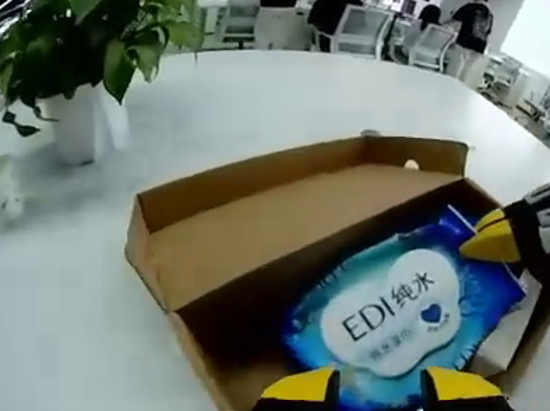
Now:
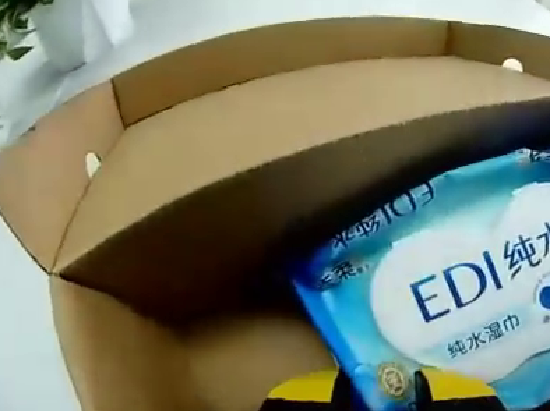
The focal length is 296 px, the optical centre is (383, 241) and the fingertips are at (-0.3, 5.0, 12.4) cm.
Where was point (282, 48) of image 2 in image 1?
[254, 176]
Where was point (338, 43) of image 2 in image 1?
[290, 168]
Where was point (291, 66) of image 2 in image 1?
[260, 187]
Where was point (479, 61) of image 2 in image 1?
[388, 165]
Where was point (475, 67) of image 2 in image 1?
[384, 171]
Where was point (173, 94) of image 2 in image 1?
[183, 211]
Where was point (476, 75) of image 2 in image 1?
[384, 181]
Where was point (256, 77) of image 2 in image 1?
[237, 198]
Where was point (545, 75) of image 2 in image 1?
[433, 169]
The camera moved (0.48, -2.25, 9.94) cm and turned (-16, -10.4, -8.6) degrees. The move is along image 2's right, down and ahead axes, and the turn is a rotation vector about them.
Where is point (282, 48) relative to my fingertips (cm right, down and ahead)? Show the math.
Same point in image 1: (254, 176)
Lens distortion: too large to triangulate
Depth by eye ≈ 17.1 cm
Right of the camera ≈ -7.3 cm
Down from the camera ≈ -14.0 cm
From the fingertips = (right, down, depth) - fingertips = (-7.3, -14.0, 17.1) - (-0.3, 5.0, 12.4) = (-7.0, -19.0, 4.7) cm
Would the fingertips close on that exact spot? no
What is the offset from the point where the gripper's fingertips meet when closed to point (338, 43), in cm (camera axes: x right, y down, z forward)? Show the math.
Same point in image 1: (290, 168)
Lens distortion: too large to triangulate
Depth by eye ≈ 19.3 cm
Right of the camera ≈ -3.5 cm
Down from the camera ≈ -15.6 cm
From the fingertips = (right, down, depth) - fingertips = (-3.5, -15.6, 19.3) - (-0.3, 5.0, 12.4) = (-3.2, -20.6, 6.9) cm
Would the fingertips close on that exact spot? no
